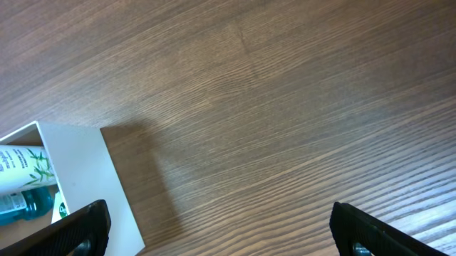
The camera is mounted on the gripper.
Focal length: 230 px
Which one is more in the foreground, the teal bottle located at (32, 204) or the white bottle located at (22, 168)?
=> the white bottle
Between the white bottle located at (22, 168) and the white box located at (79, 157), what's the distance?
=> 2.1 inches
